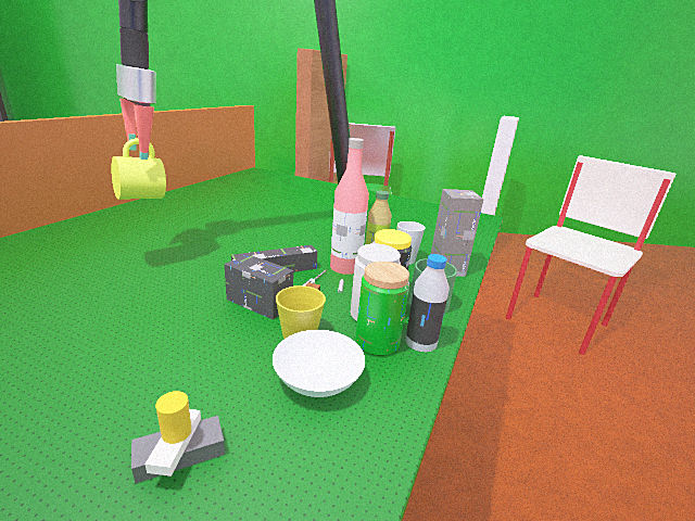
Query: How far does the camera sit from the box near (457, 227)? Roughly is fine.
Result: Depth: 902 millimeters.
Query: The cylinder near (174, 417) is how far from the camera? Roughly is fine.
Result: Its depth is about 427 millimeters.
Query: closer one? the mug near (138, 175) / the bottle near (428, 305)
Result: Going with the bottle.
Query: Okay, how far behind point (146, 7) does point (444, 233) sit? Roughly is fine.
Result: That's about 227 millimeters.
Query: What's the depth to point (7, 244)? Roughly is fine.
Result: About 929 millimeters from the camera.
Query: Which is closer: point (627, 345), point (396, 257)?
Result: Point (396, 257) is closer to the camera.
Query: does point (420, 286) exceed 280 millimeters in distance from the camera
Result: Yes
